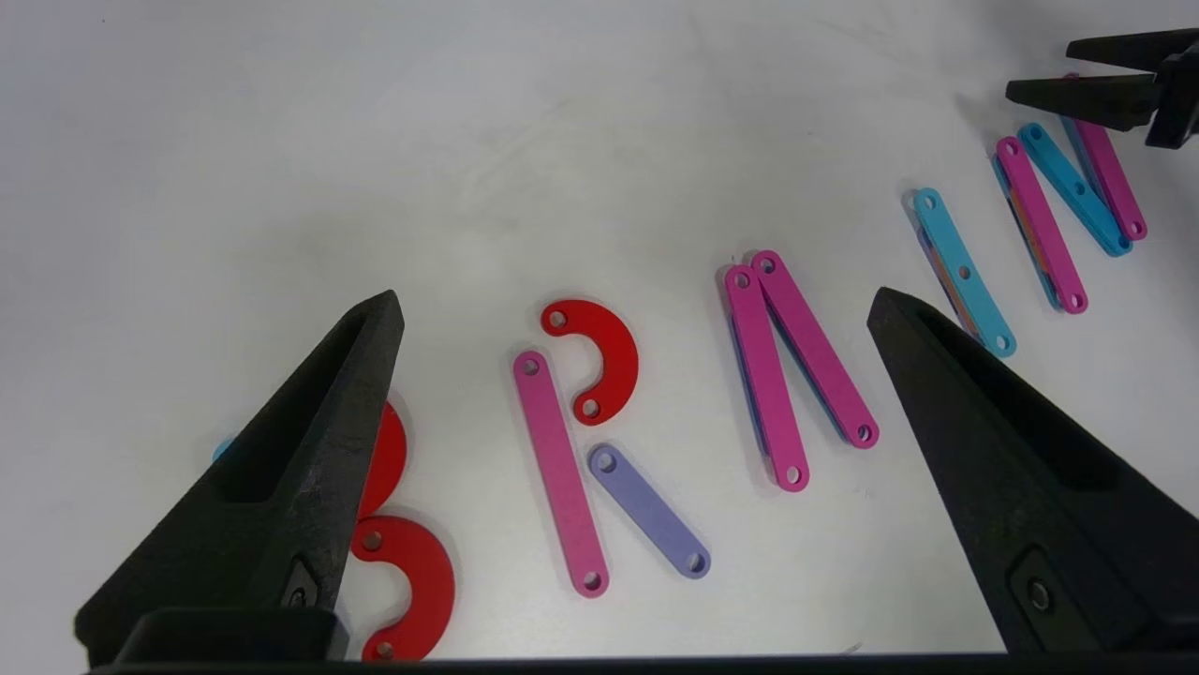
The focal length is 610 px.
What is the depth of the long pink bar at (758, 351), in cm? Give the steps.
Physical span ~ 13.0 cm
Endpoints: (736, 266), (794, 491)
Apparent span = sqrt((794 - 736)**2 + (491 - 266)**2) = 232 px
Depth = focal length * physical span / apparent span = 610 * 13.0 / 232 = 34.2 cm
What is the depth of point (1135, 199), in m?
0.445
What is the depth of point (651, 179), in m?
0.357
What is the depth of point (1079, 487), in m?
0.081
